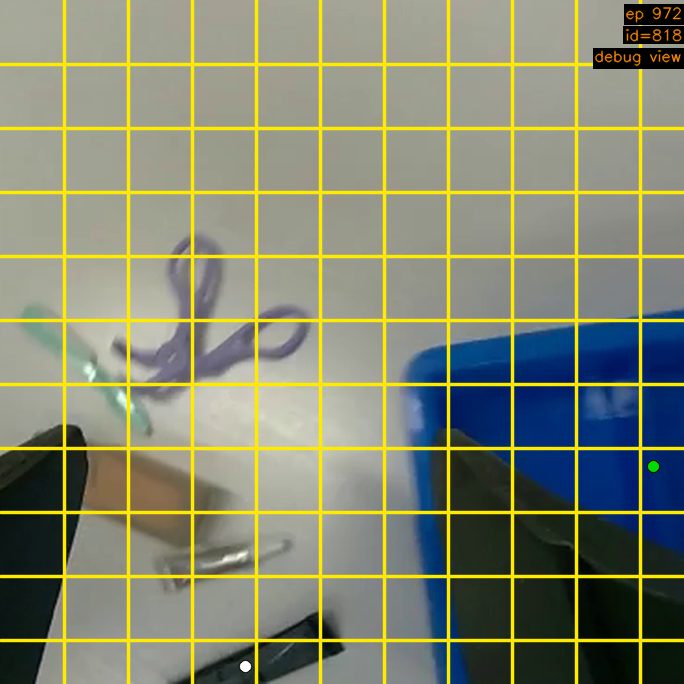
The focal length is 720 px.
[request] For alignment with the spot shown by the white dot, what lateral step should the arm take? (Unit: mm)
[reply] About 12 millimetres left, I think.
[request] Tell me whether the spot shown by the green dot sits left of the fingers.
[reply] No
